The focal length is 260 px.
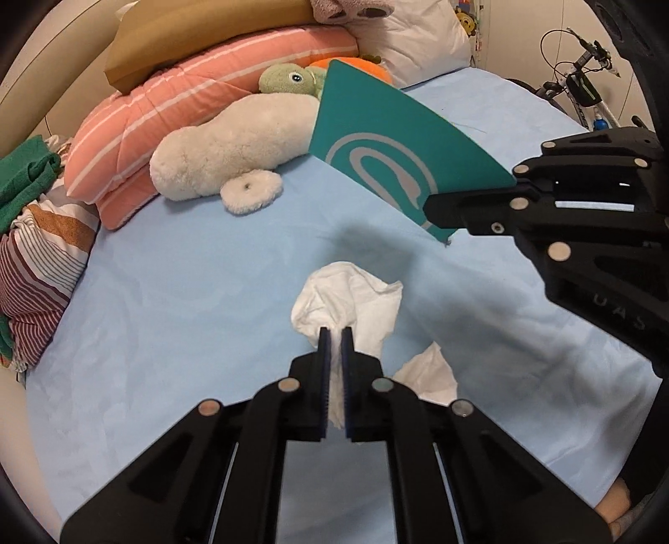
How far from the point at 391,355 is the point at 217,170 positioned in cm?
29.3

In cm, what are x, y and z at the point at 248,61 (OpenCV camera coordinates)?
(-14.3, -34.2, 29.4)

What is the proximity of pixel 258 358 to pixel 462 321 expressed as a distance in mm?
186

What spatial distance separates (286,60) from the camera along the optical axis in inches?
12.66

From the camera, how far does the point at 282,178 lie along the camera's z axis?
0.333 metres

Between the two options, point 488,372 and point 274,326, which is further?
point 274,326

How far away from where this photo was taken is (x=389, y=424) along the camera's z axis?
64mm

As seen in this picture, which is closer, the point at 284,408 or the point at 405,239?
the point at 284,408

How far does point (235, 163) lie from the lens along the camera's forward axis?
0.940ft

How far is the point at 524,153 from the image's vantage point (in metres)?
0.318

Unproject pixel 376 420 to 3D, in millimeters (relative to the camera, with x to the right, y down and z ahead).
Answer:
(12, 44, 67)

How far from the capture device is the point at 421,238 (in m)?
0.255

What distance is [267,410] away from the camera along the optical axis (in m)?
0.064

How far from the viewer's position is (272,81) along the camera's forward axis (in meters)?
0.297

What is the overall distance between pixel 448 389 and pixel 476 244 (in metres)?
0.186

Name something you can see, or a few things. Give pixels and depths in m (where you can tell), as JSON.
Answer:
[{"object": "teal card", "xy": [376, 138], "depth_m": 0.113}, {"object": "crumpled white tissue", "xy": [347, 293], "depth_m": 0.134}, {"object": "bicycle", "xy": [586, 92]}, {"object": "blue bed sheet", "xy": [167, 293], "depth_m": 0.266}, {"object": "white plush toy", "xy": [234, 151], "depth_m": 0.277}]

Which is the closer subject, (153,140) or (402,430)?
(402,430)

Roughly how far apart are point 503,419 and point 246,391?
0.743ft
